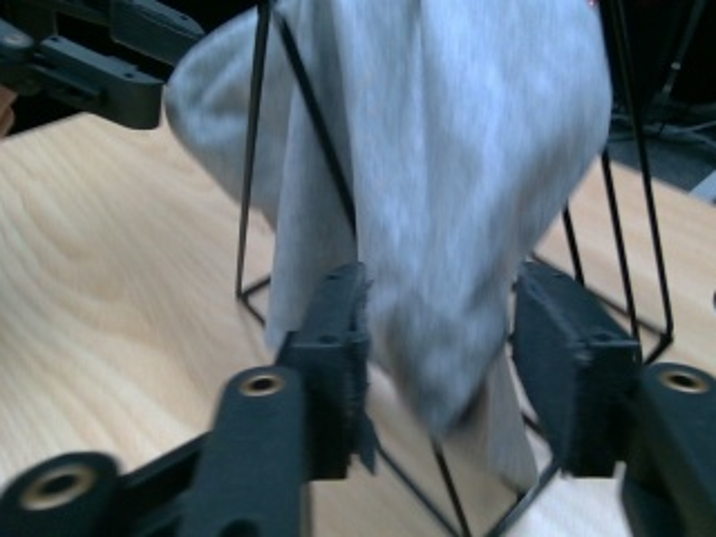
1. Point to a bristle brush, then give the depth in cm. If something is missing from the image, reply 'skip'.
skip
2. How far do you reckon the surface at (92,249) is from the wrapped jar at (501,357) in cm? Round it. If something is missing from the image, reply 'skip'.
skip
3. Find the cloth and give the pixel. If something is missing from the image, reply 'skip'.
(430,168)
